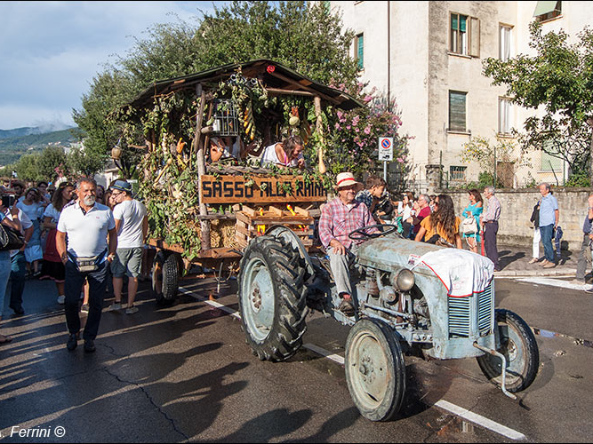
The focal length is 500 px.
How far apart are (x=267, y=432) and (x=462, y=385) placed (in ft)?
6.37

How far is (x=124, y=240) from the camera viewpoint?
7.41 meters

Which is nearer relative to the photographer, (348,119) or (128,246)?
(128,246)

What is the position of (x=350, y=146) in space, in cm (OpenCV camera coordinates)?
(218, -306, 2018)

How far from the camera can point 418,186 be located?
20330 mm

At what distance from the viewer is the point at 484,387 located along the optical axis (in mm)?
4540

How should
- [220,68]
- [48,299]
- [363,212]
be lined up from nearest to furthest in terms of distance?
[363,212], [220,68], [48,299]

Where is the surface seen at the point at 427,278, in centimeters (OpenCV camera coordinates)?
(103, 44, 396)

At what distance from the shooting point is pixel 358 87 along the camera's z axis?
64.3 feet

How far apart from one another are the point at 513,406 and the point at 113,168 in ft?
124

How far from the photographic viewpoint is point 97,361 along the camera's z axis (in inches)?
214

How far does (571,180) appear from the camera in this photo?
15.6 m

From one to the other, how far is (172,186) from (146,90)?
150cm

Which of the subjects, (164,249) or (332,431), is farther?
(164,249)

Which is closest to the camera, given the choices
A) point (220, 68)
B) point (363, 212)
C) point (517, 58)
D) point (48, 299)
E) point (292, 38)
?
point (363, 212)

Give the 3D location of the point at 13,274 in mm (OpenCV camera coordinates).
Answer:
(-4542, 850, 7948)

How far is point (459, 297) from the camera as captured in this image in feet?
12.7

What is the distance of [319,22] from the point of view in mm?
18957

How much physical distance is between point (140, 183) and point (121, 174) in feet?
5.85

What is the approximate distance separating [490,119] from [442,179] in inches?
179

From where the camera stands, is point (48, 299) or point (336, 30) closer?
point (48, 299)

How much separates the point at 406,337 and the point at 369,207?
3661 mm

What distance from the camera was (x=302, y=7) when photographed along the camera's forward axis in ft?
62.5
